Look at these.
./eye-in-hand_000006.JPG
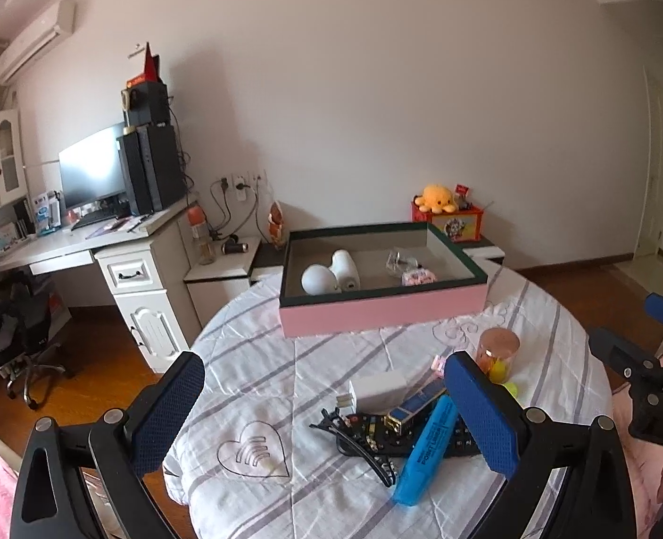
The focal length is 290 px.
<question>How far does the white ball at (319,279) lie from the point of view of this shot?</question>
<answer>36.9 cm</answer>
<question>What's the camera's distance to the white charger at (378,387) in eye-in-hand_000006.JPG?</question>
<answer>24.0 cm</answer>
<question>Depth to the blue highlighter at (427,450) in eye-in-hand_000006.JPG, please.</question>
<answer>18.6 cm</answer>
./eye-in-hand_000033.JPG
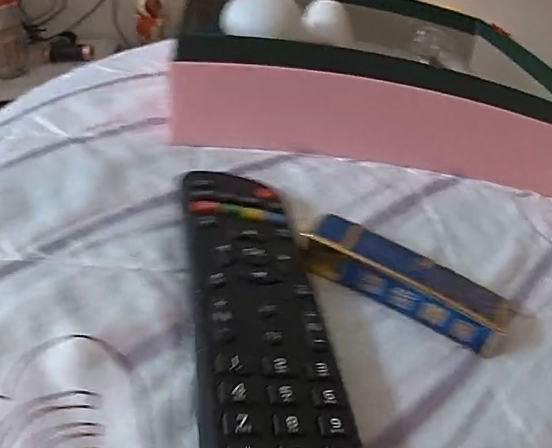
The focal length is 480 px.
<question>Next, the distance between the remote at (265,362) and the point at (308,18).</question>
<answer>24.3 cm</answer>
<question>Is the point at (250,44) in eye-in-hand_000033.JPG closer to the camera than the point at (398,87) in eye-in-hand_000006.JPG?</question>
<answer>yes</answer>
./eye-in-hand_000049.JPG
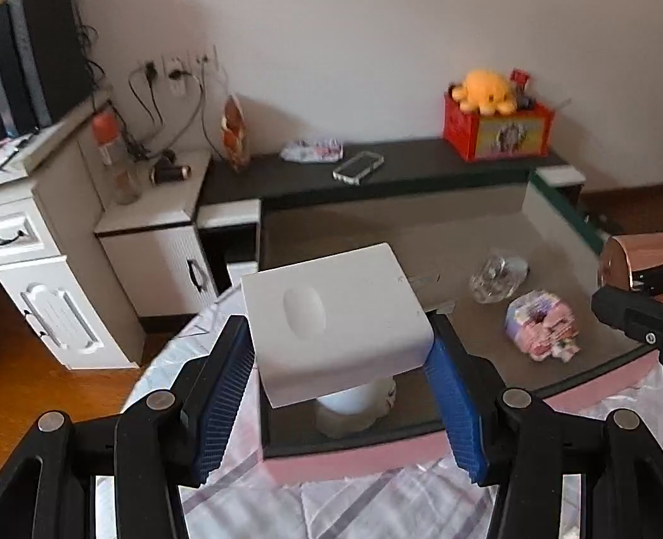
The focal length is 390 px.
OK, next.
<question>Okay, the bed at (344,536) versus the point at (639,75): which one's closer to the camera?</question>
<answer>the bed at (344,536)</answer>
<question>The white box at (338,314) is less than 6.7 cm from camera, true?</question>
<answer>no</answer>
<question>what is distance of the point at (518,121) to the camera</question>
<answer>103.5 cm</answer>
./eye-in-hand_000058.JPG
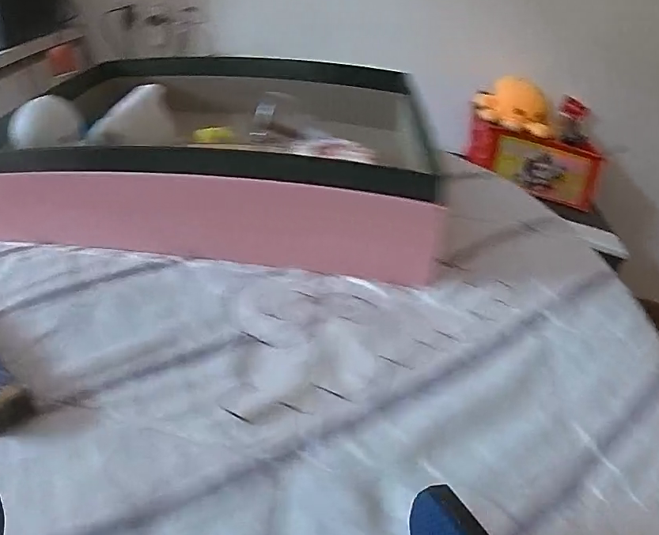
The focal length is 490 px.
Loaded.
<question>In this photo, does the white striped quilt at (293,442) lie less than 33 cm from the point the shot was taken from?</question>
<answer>yes</answer>
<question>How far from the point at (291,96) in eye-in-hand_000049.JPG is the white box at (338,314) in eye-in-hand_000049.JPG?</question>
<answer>114.2 cm</answer>
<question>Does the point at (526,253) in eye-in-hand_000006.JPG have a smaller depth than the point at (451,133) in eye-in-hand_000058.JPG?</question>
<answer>no</answer>
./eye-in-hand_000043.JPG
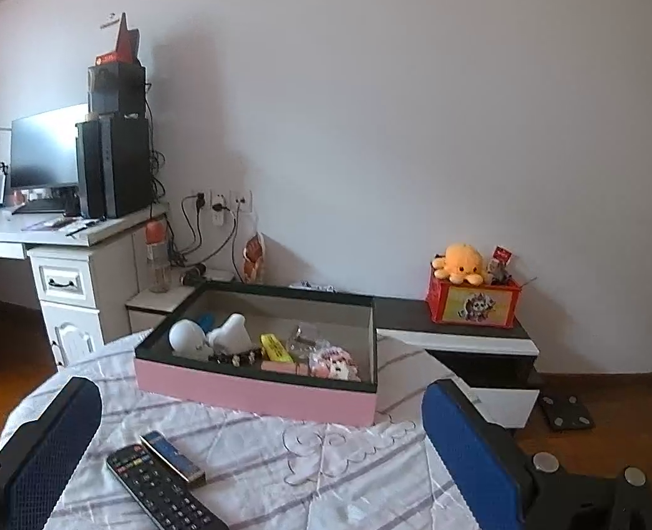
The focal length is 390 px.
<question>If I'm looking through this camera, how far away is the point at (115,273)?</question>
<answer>115.1 cm</answer>
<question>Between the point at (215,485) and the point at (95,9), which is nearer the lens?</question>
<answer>the point at (215,485)</answer>
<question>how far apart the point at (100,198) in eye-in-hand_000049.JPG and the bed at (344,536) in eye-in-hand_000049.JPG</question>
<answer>105.7 cm</answer>
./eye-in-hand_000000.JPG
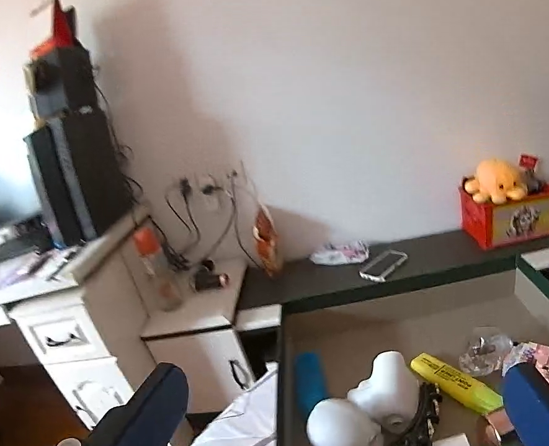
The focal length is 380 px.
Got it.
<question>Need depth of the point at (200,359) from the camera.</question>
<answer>106.4 cm</answer>
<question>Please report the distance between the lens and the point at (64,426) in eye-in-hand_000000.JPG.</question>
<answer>127.1 cm</answer>
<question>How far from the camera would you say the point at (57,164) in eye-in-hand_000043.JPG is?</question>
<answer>130.6 cm</answer>
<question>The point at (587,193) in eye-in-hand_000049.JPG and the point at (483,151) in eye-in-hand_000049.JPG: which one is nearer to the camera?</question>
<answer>the point at (483,151) in eye-in-hand_000049.JPG</answer>
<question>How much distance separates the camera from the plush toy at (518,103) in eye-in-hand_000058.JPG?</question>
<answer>104.8 cm</answer>
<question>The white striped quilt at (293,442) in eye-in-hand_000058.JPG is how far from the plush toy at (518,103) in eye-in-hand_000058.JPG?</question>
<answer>110.7 cm</answer>
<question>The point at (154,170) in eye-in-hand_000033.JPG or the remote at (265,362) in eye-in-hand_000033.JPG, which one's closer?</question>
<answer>the remote at (265,362) in eye-in-hand_000033.JPG</answer>
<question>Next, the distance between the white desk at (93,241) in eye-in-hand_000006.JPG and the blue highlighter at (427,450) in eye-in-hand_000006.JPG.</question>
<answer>122.0 cm</answer>
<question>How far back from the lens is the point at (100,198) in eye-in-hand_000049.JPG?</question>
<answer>94.4 cm</answer>
